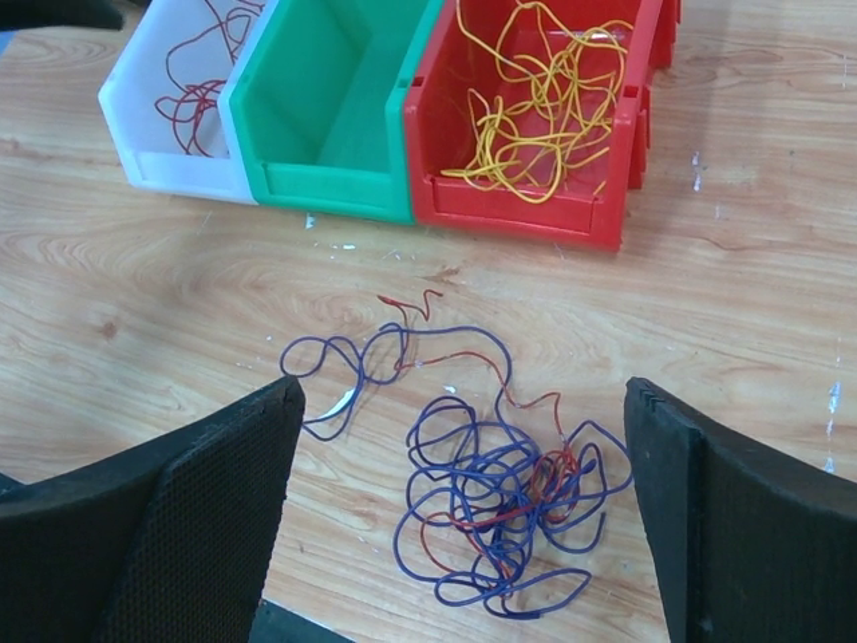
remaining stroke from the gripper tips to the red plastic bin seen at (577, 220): 14.9 centimeters
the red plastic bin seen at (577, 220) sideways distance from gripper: right by 5.2 centimeters
